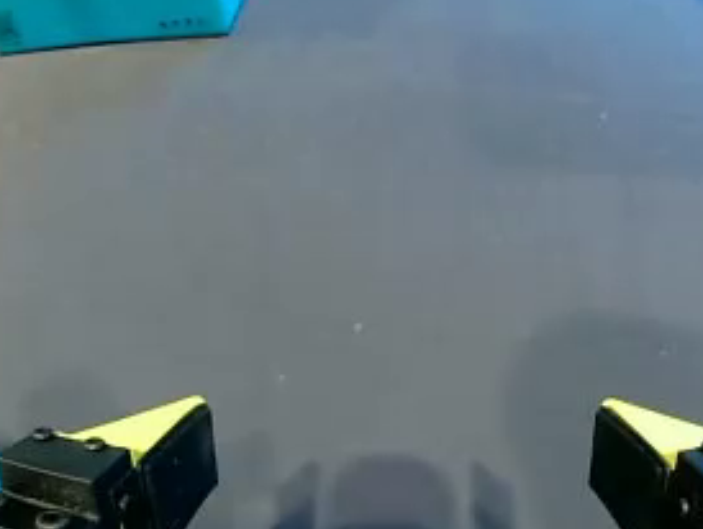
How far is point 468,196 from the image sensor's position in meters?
0.37

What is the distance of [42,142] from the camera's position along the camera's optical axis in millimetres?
426

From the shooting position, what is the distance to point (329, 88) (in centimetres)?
43.6

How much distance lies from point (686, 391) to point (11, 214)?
51.6 cm

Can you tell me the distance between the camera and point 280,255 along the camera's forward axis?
0.36 meters

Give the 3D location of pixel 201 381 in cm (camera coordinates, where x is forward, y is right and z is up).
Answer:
(31.7, -9.2, -7.2)

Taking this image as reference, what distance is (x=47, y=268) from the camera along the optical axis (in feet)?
1.18

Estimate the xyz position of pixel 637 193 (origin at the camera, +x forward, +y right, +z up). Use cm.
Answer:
(36.7, 21.5, 5.0)

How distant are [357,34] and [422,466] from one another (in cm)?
37.6

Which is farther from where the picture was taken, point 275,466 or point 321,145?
point 321,145

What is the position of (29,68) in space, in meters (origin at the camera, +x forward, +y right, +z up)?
(0.484, -0.355, 0.198)

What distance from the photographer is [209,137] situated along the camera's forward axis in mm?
415

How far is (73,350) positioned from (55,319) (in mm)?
30

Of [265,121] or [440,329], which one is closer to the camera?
[440,329]

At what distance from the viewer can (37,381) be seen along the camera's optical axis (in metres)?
0.32

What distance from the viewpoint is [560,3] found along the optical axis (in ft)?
1.61

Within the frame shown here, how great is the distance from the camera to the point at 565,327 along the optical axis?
0.32 metres

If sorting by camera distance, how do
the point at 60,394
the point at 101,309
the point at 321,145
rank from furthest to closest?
the point at 321,145
the point at 101,309
the point at 60,394

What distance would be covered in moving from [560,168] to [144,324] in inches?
12.48

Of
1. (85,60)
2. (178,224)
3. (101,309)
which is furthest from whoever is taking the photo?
(85,60)

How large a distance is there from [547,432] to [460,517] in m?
0.07

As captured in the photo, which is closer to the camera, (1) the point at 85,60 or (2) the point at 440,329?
(2) the point at 440,329
